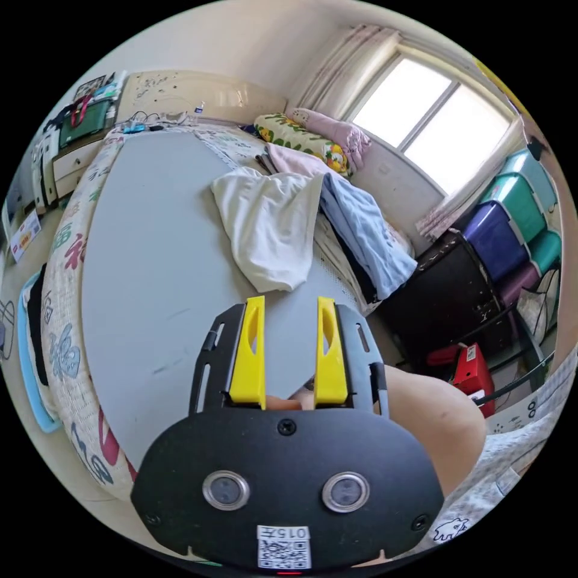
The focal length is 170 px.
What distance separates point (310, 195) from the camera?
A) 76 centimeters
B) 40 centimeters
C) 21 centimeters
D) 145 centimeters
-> B
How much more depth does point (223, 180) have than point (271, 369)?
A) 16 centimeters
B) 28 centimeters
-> A
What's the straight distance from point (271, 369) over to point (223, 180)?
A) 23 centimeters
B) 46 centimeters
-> B
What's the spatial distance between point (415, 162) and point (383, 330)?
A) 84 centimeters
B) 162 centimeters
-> B
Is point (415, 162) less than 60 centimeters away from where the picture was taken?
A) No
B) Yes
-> A
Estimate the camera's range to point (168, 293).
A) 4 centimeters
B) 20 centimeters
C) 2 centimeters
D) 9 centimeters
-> B
